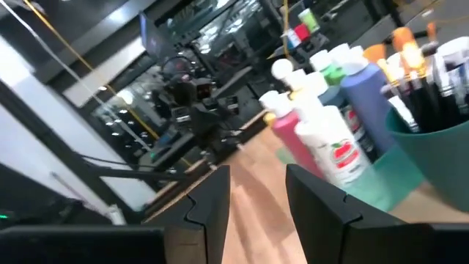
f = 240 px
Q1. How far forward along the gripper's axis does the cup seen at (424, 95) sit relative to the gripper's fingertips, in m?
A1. Roughly 0.132 m ahead of the tips.

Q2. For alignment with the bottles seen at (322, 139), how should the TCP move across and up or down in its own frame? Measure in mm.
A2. The gripper should go 74 mm to the right and 37 mm down.

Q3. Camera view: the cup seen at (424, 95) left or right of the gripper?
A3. Looks like right.

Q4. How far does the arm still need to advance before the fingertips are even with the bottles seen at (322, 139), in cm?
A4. Still 13.0 cm.

